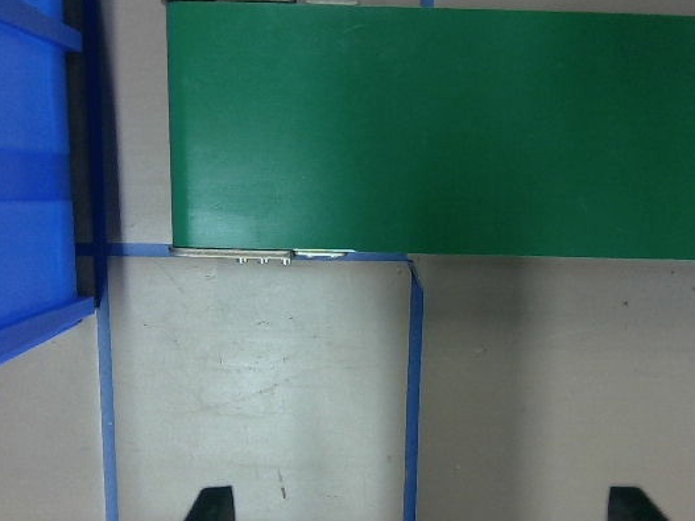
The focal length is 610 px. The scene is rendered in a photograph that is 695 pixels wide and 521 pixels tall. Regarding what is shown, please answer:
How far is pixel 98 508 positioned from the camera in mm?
500

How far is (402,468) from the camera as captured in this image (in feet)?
1.591

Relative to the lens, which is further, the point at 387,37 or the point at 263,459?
the point at 263,459

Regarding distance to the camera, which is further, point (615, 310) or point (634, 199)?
point (615, 310)

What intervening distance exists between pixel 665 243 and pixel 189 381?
1.177 feet

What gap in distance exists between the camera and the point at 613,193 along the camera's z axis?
15.06 inches

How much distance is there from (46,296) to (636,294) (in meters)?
0.429

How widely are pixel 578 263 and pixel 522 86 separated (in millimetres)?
152

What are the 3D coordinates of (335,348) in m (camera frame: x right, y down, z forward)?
(-0.009, 0.069, 0.475)

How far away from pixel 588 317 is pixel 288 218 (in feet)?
0.805

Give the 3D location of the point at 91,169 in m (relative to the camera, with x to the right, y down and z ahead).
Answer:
(-0.189, -0.067, 0.465)

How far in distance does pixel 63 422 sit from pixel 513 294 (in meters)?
0.367

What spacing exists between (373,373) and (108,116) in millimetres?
275

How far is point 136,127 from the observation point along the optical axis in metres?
0.460

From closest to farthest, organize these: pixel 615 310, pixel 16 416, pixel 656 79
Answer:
1. pixel 656 79
2. pixel 615 310
3. pixel 16 416

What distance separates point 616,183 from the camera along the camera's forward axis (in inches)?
15.04

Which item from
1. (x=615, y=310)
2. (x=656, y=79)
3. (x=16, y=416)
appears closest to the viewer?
(x=656, y=79)

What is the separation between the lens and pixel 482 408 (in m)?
0.476

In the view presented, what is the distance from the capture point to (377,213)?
15.39 inches

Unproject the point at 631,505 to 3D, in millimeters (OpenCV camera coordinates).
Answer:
(62, 54, 129)

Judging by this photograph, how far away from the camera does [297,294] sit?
0.471 metres

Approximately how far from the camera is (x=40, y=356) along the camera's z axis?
0.486 metres

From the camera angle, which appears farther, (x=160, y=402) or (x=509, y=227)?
(x=160, y=402)
